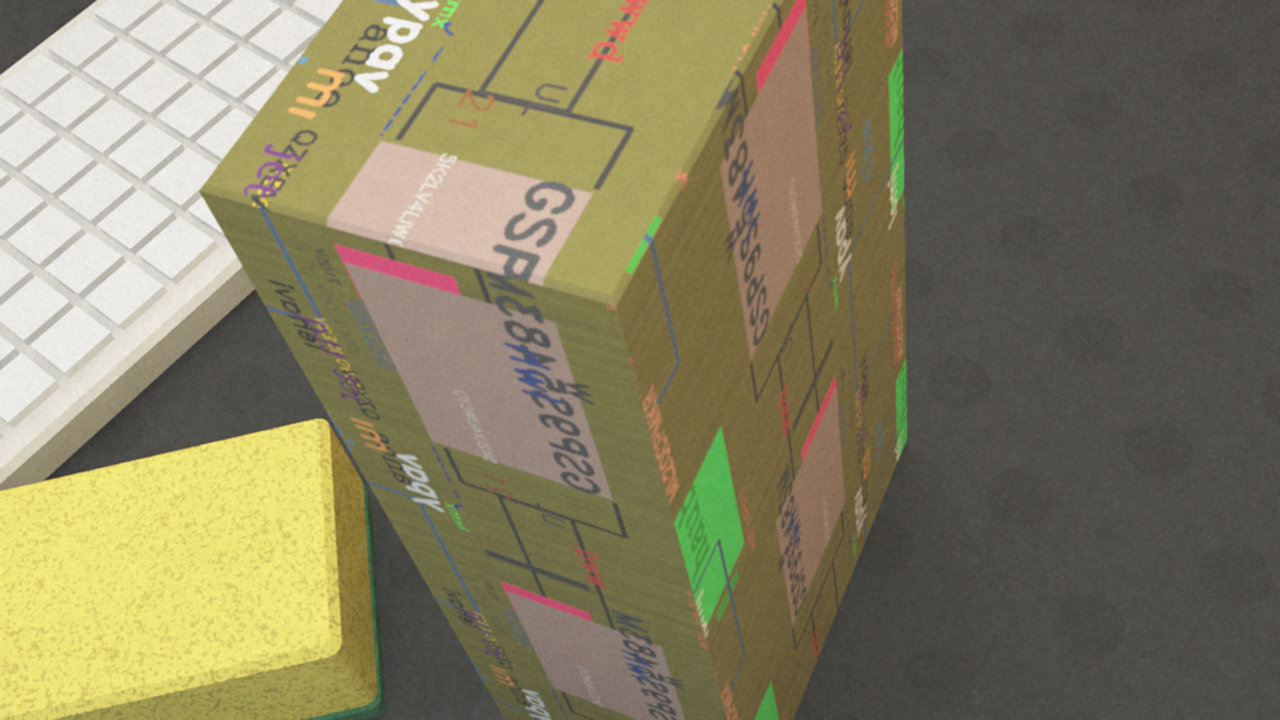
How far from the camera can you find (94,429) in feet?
1.33

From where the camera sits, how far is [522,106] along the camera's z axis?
0.645 ft

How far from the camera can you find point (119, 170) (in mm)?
448

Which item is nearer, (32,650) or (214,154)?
(32,650)

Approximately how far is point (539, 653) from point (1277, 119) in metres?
0.26

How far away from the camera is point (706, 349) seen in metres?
0.21

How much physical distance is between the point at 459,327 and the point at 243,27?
30.9 centimetres

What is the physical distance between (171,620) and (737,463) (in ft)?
0.51

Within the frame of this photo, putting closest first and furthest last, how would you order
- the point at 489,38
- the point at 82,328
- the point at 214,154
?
the point at 489,38
the point at 82,328
the point at 214,154

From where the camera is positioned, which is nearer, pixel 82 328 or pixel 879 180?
pixel 879 180

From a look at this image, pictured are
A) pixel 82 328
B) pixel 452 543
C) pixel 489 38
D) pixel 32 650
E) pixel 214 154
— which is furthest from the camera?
pixel 214 154

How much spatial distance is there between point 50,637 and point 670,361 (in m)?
0.20

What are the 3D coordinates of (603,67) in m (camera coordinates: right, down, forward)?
(-0.005, -0.038, 0.199)

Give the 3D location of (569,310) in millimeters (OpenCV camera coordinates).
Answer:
(-8, -6, 182)

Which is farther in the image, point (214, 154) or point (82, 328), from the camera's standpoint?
point (214, 154)

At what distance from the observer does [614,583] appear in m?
0.25

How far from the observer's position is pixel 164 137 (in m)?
0.45

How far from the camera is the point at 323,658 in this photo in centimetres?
32.2

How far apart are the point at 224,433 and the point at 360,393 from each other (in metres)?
0.19

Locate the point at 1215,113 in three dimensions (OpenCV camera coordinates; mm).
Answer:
(158, -68, 416)

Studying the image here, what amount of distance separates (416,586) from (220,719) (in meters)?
0.06

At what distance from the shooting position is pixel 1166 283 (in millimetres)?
387

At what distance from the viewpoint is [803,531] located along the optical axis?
0.968 feet
